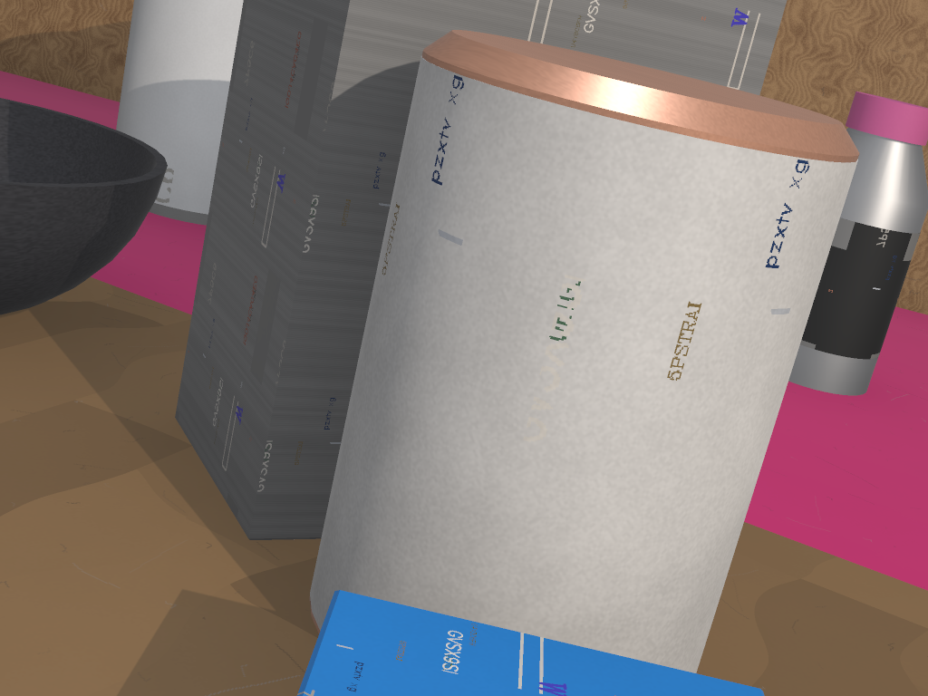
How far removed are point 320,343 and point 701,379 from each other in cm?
8.8

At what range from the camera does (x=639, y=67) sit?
22.9 cm

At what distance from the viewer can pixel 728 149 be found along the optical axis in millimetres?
174

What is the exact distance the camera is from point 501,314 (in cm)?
18.5

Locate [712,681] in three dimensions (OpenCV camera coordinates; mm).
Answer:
(37, 50, 184)

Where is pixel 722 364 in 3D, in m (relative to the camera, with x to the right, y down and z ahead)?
(0.039, 0.003, 0.187)

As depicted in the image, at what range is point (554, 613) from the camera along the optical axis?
0.20 m

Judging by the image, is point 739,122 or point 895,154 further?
point 895,154

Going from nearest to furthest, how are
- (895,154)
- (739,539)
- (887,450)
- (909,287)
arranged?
(739,539) < (887,450) < (895,154) < (909,287)

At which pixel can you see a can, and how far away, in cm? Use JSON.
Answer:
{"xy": [577, 344], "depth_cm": 18.2}

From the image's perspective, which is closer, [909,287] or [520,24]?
[520,24]

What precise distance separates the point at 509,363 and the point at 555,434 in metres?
0.01

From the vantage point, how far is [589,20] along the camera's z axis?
0.810 ft

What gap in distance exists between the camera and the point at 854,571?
31.1cm

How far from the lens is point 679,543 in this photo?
0.20 meters

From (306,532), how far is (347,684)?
0.10 metres

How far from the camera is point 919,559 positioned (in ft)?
1.08

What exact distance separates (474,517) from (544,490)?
0.040 feet
